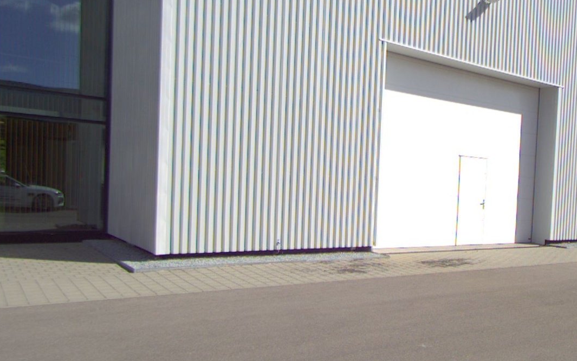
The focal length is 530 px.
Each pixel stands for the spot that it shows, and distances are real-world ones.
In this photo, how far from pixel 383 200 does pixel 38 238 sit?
739 centimetres

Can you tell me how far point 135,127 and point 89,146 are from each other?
8.50 feet

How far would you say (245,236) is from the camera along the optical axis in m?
9.92

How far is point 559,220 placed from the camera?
1474cm

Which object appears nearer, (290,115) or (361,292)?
(361,292)

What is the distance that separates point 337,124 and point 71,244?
5691 millimetres

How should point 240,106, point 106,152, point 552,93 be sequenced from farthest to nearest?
point 552,93 → point 106,152 → point 240,106

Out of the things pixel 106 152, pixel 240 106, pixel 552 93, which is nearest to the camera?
pixel 240 106

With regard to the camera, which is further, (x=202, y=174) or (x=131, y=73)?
(x=131, y=73)

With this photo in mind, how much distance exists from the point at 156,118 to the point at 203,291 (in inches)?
130

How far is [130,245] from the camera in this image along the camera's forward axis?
10.7 m

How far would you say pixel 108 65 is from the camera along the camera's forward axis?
12310 millimetres

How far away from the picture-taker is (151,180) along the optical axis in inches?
362

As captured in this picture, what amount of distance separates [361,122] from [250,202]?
2.92 metres

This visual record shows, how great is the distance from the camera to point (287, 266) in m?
9.01

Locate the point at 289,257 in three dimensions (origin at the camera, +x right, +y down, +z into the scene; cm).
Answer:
(3, 135, 978)

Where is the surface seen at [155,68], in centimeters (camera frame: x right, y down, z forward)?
(-211, -172, 906)

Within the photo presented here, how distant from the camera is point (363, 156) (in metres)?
11.2

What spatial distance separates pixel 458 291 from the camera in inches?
298

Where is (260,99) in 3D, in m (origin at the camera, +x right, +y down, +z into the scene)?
(-0.49, -1.42, 10.02)

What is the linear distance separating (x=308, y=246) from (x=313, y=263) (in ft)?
4.55

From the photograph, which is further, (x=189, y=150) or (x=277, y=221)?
(x=277, y=221)

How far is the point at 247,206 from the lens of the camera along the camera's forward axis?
993 cm
